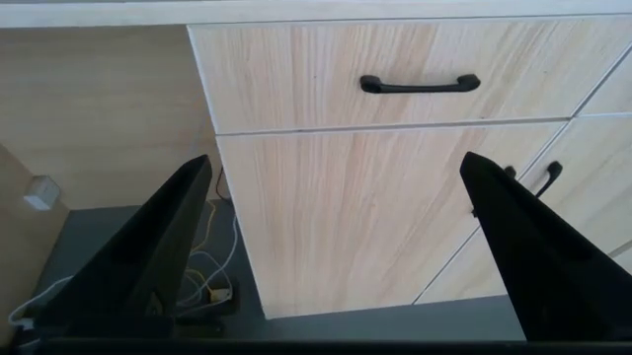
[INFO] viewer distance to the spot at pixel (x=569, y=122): 0.458 m.
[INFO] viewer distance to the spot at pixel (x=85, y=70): 0.847 m.
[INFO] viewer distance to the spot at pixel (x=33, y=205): 1.075 m.
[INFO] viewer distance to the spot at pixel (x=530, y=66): 0.348 m.
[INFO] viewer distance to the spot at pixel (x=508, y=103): 0.394 m.
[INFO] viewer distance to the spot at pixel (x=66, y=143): 1.041 m.
